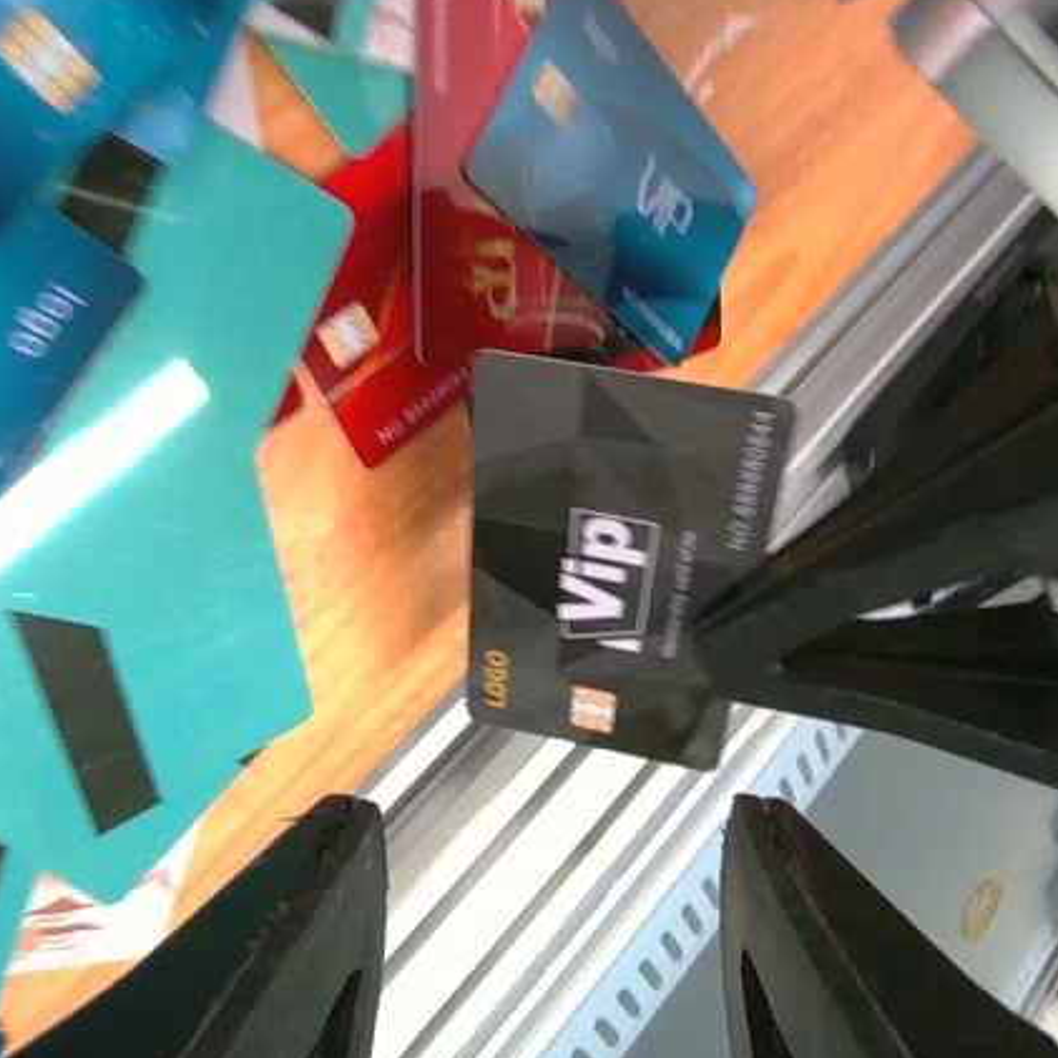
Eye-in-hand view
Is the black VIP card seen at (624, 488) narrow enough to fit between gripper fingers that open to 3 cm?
no
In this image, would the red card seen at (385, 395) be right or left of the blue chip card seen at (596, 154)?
left
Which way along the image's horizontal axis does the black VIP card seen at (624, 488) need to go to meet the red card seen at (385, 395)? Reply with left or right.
left
